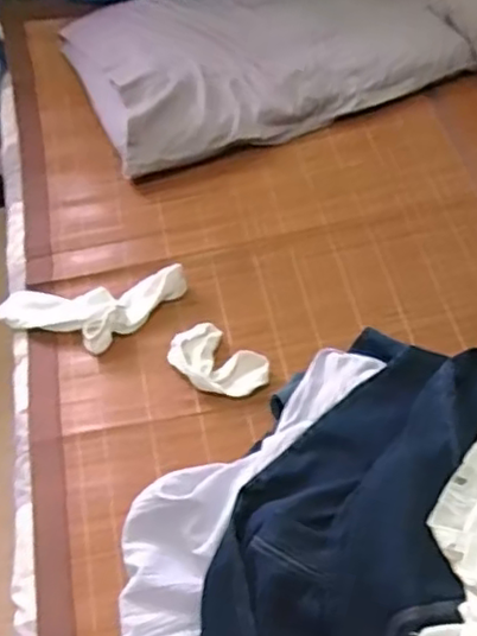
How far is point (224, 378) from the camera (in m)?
1.013
